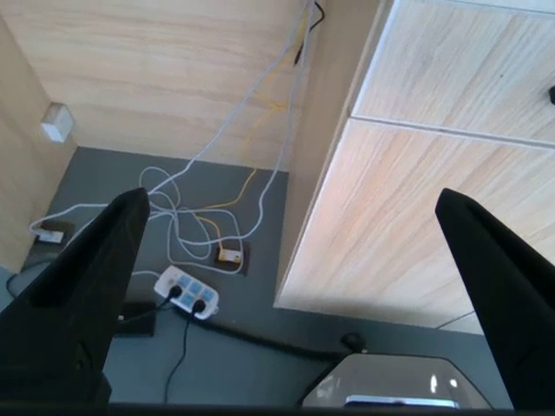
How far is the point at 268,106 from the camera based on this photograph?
0.979 meters

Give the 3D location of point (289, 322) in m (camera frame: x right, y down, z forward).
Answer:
(0.032, 0.301, 1.003)

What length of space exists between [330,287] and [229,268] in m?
0.340

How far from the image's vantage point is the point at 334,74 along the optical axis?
18.68 inches

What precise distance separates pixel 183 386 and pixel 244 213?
48.4 cm

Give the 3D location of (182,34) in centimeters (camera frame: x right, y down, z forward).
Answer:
(-20.6, -37.7, 82.9)

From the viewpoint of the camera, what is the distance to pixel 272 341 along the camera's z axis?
0.975 metres

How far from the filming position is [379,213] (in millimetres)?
531

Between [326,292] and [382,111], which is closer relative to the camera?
[382,111]

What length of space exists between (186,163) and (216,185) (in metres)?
0.123

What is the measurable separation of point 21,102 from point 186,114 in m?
0.392

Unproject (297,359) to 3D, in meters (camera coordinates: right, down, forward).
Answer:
(0.052, 0.384, 0.968)

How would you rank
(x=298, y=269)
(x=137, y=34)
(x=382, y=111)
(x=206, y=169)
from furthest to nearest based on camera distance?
(x=206, y=169) > (x=137, y=34) > (x=298, y=269) > (x=382, y=111)

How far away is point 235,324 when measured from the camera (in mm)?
988

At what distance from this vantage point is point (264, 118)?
1.013 metres

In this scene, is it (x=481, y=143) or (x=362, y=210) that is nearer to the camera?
(x=481, y=143)

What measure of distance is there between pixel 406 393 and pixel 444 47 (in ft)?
2.194

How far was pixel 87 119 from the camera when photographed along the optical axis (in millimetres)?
1070

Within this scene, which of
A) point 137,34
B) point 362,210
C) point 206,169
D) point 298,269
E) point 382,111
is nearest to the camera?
point 382,111

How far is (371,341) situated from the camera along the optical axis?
1.002 m

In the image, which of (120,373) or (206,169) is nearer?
(120,373)

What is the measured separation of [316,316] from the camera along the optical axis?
1.017 metres

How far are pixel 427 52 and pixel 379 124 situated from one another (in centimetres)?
8.7
